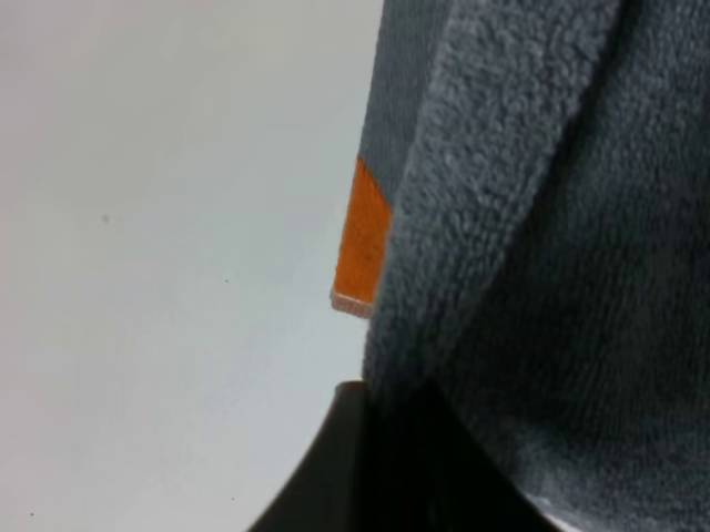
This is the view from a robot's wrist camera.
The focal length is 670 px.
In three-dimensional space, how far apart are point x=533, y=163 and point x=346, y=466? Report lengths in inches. 2.2 in
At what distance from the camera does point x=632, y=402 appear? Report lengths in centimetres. 11.9 cm
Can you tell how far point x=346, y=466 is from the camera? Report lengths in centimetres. 9.3 cm
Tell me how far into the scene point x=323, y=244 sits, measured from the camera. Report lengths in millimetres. 251 mm
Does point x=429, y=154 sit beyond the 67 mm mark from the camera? yes
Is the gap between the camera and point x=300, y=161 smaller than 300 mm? yes
